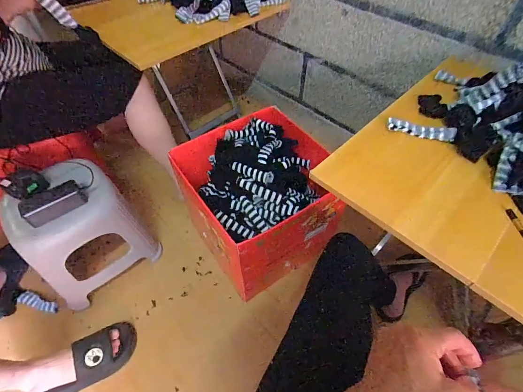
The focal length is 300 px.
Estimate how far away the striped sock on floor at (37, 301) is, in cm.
87.1
